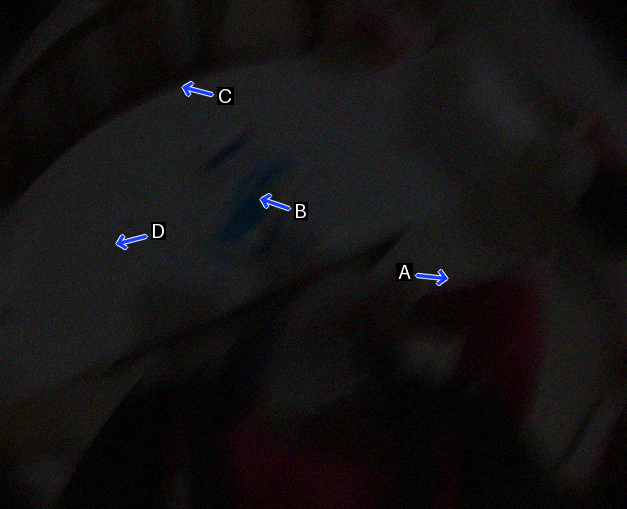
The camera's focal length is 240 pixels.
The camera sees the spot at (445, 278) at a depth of 0.81 m.
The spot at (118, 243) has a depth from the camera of 0.23 m.
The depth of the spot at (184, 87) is 0.34 m.
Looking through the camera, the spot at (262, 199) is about 0.23 m away.
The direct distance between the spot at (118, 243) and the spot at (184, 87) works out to 0.35 m.
